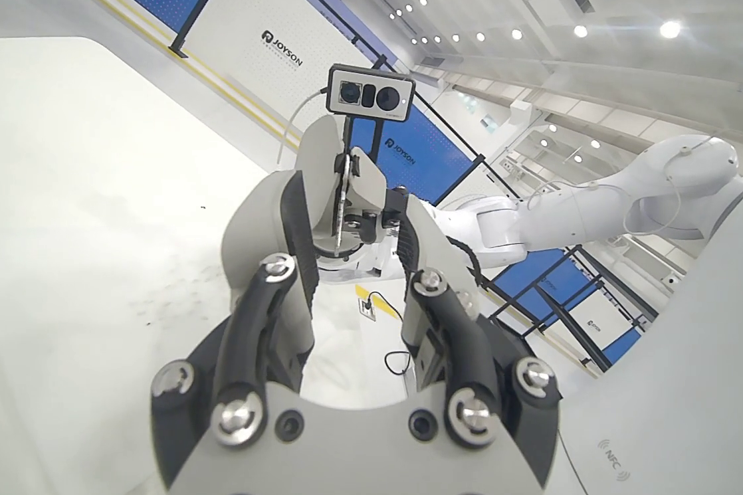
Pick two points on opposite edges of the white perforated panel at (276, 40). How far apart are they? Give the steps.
Real span ≈ 91.7 cm
Opposite edges: (236, 86), (309, 3)
Apparent span = √((309 - 236)² + (86 - 3)²) = 111 px
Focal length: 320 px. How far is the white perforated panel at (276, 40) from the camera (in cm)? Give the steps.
Distance from the camera = focal length · real span / apparent span = 320 · 91.7 / 111 = 264.4 cm
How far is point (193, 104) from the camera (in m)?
2.199
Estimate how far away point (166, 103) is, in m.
0.522
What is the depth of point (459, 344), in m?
0.074
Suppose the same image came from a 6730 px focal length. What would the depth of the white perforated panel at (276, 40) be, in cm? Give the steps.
Distance from the camera = focal length · real span / apparent span = 6730 · 91.7 / 111 = 5559.8 cm
